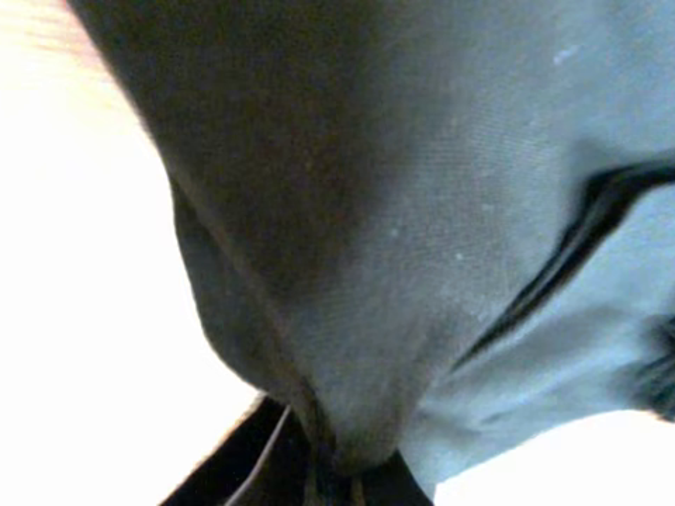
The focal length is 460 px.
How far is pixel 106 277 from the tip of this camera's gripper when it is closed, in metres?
0.123

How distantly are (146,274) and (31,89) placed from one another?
73mm

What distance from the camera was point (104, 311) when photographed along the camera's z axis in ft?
0.608

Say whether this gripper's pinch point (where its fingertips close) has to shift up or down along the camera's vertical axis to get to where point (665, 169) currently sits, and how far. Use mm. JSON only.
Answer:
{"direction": "up", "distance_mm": 66}

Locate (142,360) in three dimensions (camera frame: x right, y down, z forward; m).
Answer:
(-0.087, 0.048, 0.202)

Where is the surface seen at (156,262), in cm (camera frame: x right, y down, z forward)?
(-6.9, 0.3, 17.4)

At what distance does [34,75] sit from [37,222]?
5.3cm

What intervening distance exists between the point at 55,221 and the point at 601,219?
207 millimetres

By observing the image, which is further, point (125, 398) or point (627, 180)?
point (125, 398)

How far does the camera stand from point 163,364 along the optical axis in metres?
0.204

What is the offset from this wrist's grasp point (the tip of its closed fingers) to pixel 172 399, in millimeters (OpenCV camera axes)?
(-78, 36, 122)

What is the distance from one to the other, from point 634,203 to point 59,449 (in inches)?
11.37

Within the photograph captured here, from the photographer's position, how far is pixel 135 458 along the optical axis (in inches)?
9.46

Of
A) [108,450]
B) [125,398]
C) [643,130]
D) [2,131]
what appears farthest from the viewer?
[108,450]

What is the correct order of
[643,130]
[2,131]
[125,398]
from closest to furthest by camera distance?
[2,131]
[643,130]
[125,398]

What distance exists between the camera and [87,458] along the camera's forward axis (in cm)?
23.7

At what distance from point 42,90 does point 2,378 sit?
0.137m

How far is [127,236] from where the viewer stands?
6.61 inches

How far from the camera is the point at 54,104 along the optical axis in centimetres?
14.1

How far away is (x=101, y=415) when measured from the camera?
22.0 centimetres

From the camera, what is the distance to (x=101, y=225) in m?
0.165

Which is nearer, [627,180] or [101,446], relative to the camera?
[627,180]

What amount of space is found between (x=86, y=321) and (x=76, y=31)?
0.369 ft

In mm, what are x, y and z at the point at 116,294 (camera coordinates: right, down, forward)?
(-88, 17, 181)

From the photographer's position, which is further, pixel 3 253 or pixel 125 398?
pixel 125 398

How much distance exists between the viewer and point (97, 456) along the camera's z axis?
0.236 meters

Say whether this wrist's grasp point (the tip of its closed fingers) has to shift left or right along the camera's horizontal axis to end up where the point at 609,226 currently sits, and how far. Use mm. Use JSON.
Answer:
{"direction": "right", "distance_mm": 109}
